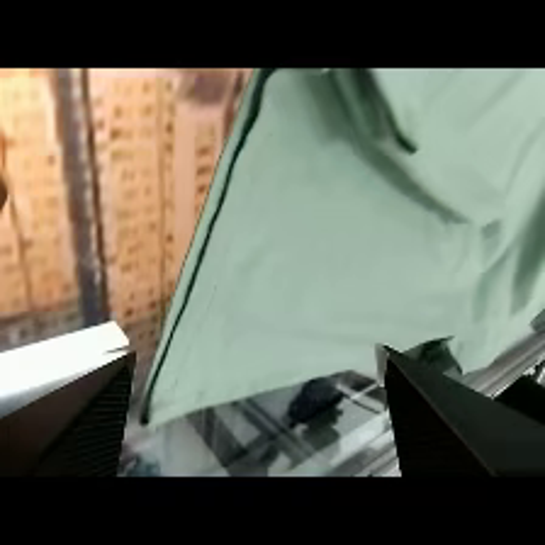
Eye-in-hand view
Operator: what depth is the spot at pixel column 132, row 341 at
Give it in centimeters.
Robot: 30
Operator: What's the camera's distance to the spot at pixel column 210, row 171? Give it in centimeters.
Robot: 28
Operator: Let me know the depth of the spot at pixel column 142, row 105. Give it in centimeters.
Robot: 23
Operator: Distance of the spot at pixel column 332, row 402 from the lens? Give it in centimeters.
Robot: 50
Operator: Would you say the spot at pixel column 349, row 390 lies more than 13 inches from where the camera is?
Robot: yes
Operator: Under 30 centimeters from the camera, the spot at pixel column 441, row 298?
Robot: no
